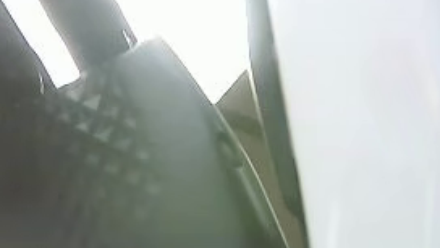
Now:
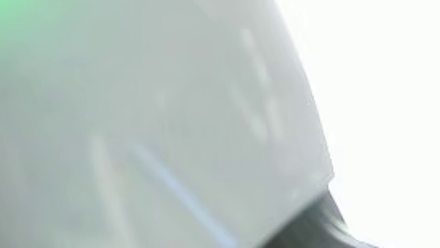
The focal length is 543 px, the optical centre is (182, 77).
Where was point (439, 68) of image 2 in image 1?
out of view
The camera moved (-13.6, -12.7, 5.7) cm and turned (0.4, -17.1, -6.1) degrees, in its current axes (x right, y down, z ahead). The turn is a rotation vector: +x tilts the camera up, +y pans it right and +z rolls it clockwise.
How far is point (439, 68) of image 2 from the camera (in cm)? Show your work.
In image 1: out of view, so can't triangulate
Depth ~ 48.1 cm
